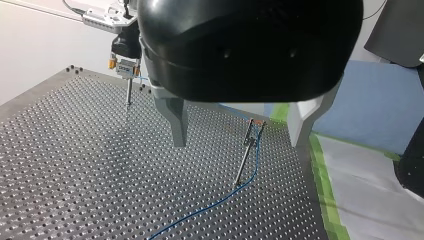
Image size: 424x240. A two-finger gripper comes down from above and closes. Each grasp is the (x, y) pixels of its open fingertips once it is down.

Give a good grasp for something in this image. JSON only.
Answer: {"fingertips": [[239, 135], [254, 137]]}

